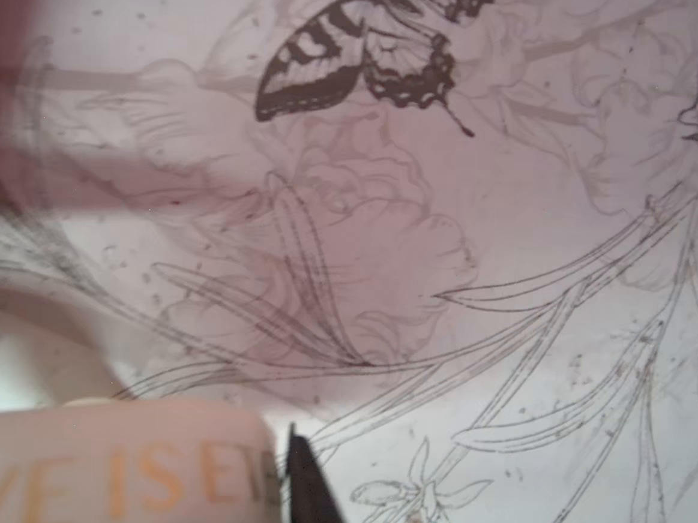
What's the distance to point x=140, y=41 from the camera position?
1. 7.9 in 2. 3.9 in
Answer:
2. 3.9 in
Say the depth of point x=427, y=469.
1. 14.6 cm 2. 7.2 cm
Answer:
1. 14.6 cm
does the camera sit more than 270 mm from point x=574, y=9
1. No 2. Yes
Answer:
1. No
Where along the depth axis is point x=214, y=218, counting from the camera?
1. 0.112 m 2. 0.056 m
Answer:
1. 0.112 m
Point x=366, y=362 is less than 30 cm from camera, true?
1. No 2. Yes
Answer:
2. Yes
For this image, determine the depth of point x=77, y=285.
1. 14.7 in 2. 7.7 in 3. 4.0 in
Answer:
3. 4.0 in
